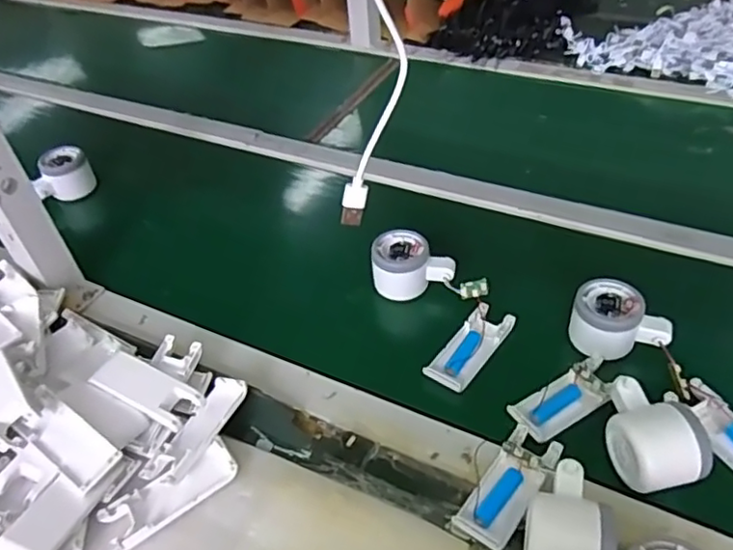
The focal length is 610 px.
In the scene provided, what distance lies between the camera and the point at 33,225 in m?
0.60

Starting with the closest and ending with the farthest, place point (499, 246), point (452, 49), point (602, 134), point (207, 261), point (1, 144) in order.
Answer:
1. point (1, 144)
2. point (499, 246)
3. point (207, 261)
4. point (602, 134)
5. point (452, 49)

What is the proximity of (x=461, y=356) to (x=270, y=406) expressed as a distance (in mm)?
177

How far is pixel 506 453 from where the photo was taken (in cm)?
48.0

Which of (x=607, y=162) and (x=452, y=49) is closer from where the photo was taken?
(x=607, y=162)

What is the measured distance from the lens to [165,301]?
28.96 inches

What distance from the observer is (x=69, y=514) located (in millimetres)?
447

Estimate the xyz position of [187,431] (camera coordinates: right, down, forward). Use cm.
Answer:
(-15.2, 13.3, 51.8)

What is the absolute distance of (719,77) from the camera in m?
0.87

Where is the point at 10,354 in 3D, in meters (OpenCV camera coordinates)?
(-0.310, 0.069, 0.530)

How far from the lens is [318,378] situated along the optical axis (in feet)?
1.83

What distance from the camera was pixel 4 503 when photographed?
469mm

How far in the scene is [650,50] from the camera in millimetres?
925

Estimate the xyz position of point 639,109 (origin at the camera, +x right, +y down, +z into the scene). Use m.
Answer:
(0.394, -0.238, 0.877)

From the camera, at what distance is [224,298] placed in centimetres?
77.7

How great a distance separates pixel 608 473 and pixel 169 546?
33.7 cm

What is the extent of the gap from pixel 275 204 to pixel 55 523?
18.20 inches

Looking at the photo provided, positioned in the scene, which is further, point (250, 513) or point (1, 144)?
point (1, 144)

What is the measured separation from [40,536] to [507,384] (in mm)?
388

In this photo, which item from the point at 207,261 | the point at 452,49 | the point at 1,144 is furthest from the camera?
the point at 452,49

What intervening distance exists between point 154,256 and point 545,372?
1.572ft

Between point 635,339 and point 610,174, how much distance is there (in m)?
0.36
